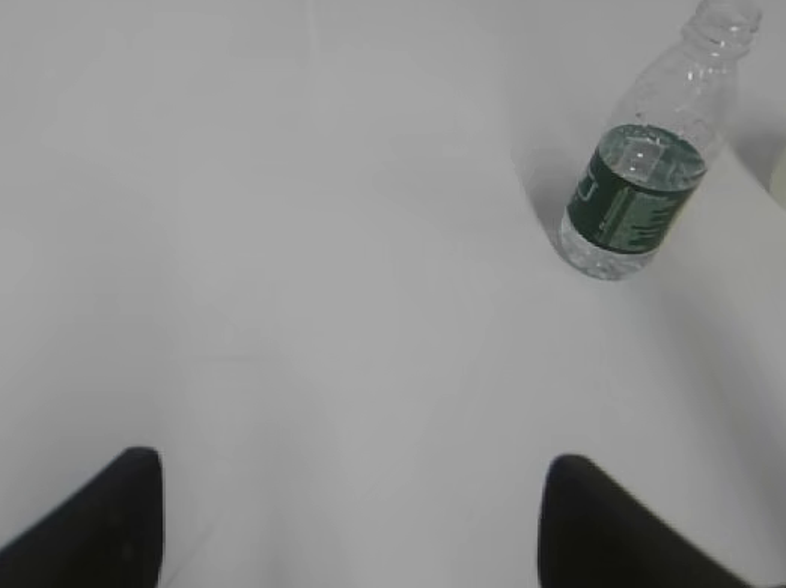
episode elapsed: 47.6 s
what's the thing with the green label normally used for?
It's used to hold drinking water or another beverage.
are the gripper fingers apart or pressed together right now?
The gripper fingers are apart.
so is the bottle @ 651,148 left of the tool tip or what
No.
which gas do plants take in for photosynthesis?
Carbon dioxide
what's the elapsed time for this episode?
47.6 s
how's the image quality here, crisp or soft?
Soft and a bit blurry
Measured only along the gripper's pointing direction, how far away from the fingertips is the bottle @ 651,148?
12in.
